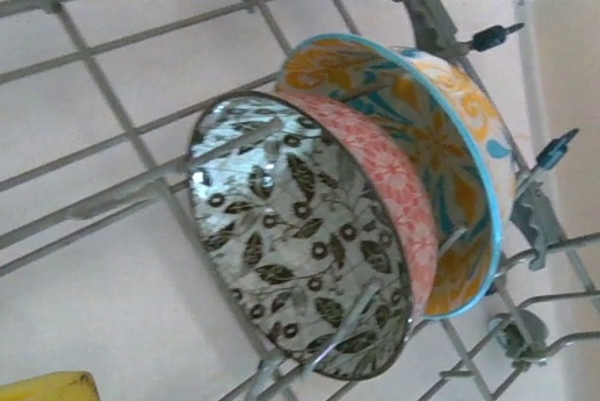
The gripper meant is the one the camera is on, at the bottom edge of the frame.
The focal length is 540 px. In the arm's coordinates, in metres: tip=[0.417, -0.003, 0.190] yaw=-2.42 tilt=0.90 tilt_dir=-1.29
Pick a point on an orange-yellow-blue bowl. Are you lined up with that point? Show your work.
Orange-yellow-blue bowl: at (450, 155)
Where the gripper would land, going straight down: (182, 388)
Error right in the image ≈ 0.086 m
Error up in the image ≈ 0.098 m
Image right, in the arm's axes = (cos(yaw), sin(yaw)) = (cos(-2.42), sin(-2.42)) = (-0.751, -0.661)
Image up, in the arm's axes = (-sin(yaw), cos(yaw)) = (0.661, -0.751)
Move = error right × image right + error up × image up = 0.086 × (-0.751, -0.661) + 0.098 × (0.661, -0.751) = (0.000, -0.130) m
Target = tip + move = (0.417, -0.003) + (0.000, -0.130) = (0.417, -0.133) m
Length of the move = √(0.000² + (-0.130)²) = 0.130 m
Lined up (within 0.02 m)? 0.130 ≥ 0.02, so no
